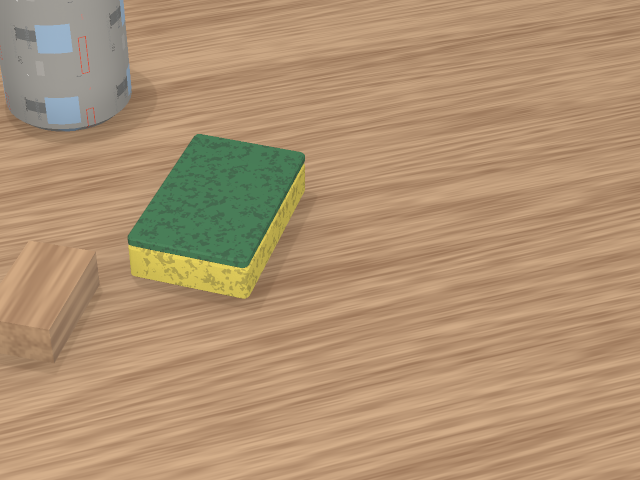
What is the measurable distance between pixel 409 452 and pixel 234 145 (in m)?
0.251

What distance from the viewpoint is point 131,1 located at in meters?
1.058

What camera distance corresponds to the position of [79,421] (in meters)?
0.710

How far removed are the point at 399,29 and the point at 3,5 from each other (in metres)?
0.306

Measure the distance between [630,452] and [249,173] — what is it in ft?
0.929

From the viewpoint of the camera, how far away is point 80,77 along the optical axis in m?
0.889

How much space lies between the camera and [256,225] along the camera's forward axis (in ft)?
2.597

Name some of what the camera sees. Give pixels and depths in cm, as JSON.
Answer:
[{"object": "sponge", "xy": [218, 216], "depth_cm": 79.8}]

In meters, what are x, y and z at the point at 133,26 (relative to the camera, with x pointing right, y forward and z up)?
(-0.139, 1.028, 0.160)

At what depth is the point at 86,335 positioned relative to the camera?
76.1 cm

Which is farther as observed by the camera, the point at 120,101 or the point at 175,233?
the point at 120,101

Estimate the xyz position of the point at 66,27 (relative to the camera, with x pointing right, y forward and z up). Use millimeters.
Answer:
(-159, 864, 134)

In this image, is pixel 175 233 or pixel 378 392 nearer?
pixel 378 392

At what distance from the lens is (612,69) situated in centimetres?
98.5

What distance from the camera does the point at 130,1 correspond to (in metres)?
1.058

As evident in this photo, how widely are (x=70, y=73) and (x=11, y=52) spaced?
4.0 centimetres

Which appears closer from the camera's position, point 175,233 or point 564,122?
point 175,233

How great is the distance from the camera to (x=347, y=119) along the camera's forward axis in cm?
93.2
